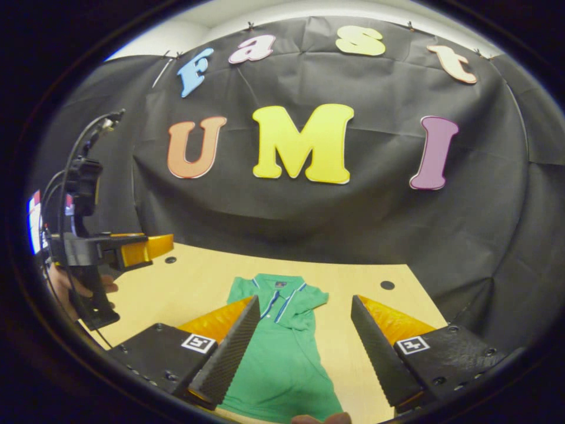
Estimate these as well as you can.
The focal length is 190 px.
Ranking pixel (365,265) and the wooden tabletop @ (199,282) by depth, the farther comes out as pixel (365,265).
Pixel (389,344) sits 6.1 cm from the camera.
Relative to the camera, pixel (457,262) sits at a depth of 47.3 cm.
The distance between the lens and pixel (455,298) is 45.5 cm.
The z-distance from the camera to pixel (241,194) is 72.2 cm.
The distance from the camera to pixel (343,146) comes out to 56.8 cm.
